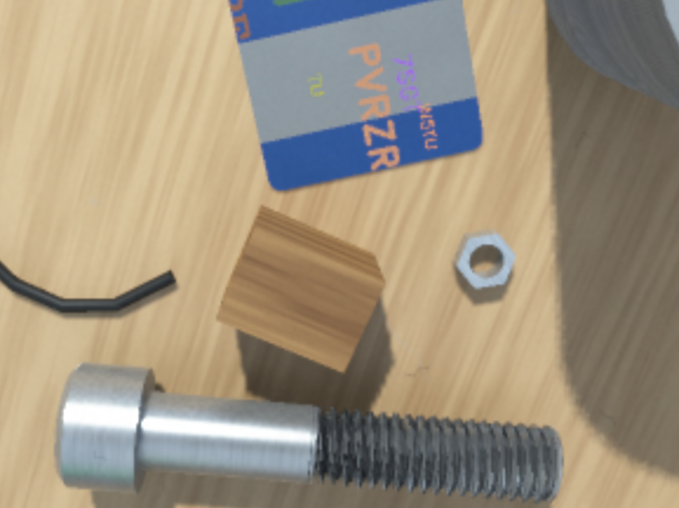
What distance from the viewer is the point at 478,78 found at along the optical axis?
0.216 metres

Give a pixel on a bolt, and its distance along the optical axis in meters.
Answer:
[287, 443], 0.207 meters

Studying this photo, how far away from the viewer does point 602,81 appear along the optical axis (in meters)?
0.218

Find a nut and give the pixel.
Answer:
[492, 273]

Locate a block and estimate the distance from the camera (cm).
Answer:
(301, 290), 19.3 cm

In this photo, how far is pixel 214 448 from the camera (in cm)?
20.6

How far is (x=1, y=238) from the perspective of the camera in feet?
0.717

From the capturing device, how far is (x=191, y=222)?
22.0 centimetres
